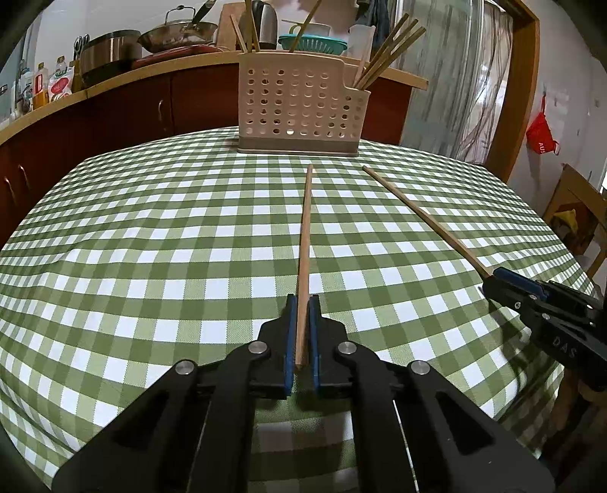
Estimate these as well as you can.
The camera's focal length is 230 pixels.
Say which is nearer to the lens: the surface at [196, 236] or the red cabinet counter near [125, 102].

the surface at [196, 236]

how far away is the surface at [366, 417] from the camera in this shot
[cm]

5 cm

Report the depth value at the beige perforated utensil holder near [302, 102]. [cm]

27 cm

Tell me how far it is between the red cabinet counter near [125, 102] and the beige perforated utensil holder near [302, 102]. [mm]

657 mm

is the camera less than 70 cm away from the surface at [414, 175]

yep

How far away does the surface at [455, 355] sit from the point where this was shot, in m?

0.11 m

